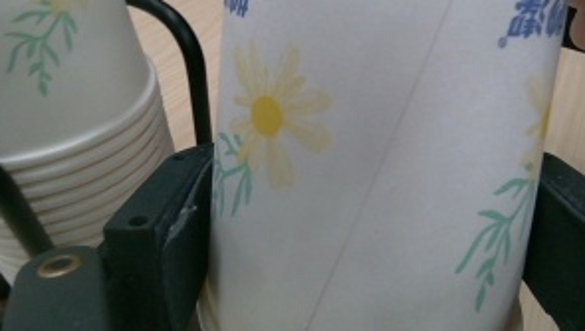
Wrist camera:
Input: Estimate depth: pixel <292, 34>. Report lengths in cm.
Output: roughly 5.4 cm
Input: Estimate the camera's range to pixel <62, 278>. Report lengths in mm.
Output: roughly 64 mm
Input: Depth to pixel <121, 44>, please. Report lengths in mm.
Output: roughly 124 mm
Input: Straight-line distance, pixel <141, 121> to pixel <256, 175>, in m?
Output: roughly 0.085 m
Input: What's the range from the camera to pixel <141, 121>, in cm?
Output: roughly 13.6 cm
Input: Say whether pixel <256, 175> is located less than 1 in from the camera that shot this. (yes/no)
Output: no
